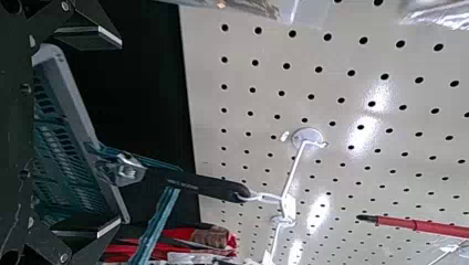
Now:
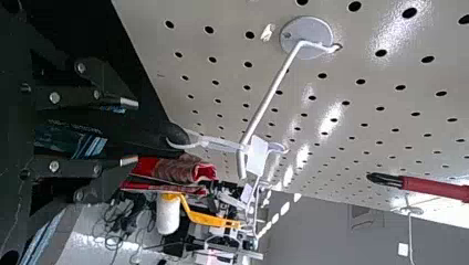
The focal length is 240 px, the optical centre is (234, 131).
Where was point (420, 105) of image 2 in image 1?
[382, 179]
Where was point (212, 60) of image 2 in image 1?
[246, 152]
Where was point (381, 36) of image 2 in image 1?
[349, 138]
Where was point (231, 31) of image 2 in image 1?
[262, 135]
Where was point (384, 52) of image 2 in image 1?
[352, 146]
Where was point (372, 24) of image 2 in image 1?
[343, 132]
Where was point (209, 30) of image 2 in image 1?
[248, 134]
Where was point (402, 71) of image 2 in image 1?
[364, 157]
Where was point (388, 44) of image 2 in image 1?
[354, 142]
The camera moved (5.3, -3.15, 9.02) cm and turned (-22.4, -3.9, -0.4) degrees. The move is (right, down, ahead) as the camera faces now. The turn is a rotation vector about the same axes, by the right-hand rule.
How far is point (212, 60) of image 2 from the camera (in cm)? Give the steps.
Match in image 1: (246, 152)
Lens distortion: small
Corrected for the turn = (246, 152) rotated by (22.4, 3.9, 0.4) degrees = (264, 56)
Shift in x = 264 - 212 = 52 px
Pixels from centre = 264 - 234 = 30 px
Depth = (focal length * move right - pixels from centre * move ahead) / shift = (240 * 5.3 - 30 * 9.02) / 52 = (1272 - 270.6) / 52 = 1001.4 / 52 = 19.3 cm
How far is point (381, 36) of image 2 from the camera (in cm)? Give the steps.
Match in image 1: (349, 138)
Lens distortion: small
Corrected for the turn = (349, 138) rotated by (22.4, 3.9, 0.4) degrees = (379, 39)
Shift in y = 39 - 36 = 3 px, too small to triangulate
Estimated depth ~ 14.5 cm
